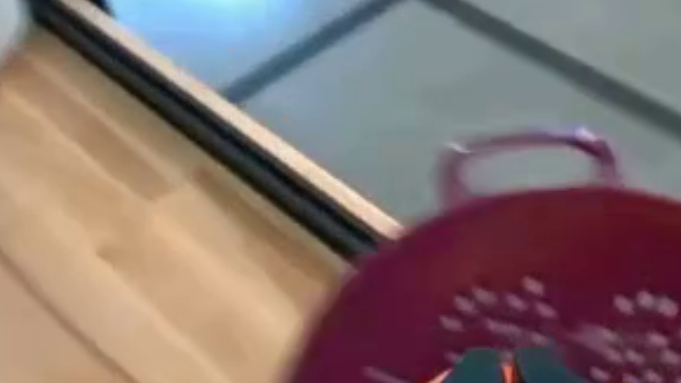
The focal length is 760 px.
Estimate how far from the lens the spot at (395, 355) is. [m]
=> Around 0.205m.
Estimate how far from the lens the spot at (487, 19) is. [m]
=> Around 1.980m.
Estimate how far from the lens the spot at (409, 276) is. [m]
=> Around 0.207m.
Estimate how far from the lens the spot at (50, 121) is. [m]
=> Around 0.573m.
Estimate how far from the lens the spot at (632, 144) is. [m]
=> Around 1.651m.
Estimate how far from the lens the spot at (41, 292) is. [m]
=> Around 0.472m.
